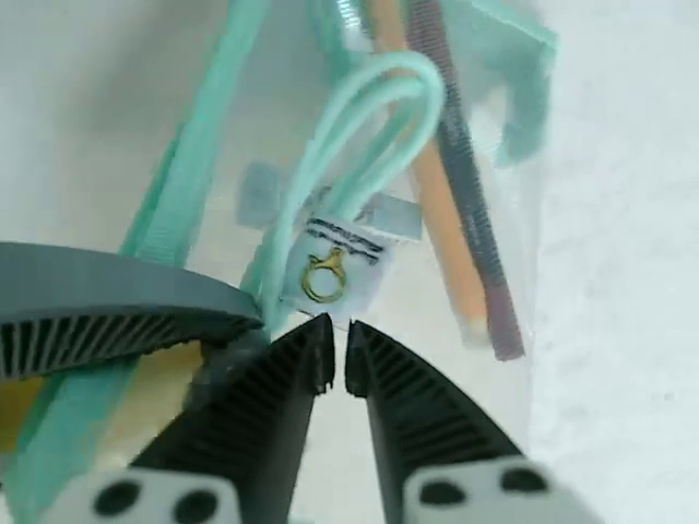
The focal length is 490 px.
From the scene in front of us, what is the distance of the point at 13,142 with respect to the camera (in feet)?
0.711

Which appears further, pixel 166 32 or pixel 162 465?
pixel 166 32

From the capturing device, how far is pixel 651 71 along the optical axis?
0.216 metres

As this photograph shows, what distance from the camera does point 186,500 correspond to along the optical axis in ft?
0.233

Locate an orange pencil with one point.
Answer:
(438, 186)

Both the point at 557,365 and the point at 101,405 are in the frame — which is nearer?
the point at 101,405

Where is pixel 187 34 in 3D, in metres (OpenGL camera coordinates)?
(-0.073, 0.095, -0.207)

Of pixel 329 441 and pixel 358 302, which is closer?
pixel 358 302

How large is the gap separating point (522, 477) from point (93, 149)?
21.8 centimetres

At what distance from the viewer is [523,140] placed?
0.223 metres

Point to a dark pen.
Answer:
[469,198]

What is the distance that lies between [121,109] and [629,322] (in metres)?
0.261

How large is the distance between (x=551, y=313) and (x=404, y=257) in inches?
3.16

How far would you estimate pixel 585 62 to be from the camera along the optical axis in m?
0.214

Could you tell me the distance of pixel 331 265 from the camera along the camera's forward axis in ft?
0.446

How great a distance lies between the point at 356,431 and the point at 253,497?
7.54 inches

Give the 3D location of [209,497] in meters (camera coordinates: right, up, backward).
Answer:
(-0.022, -0.034, -0.072)

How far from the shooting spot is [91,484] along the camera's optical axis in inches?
2.88

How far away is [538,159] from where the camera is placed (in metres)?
0.226
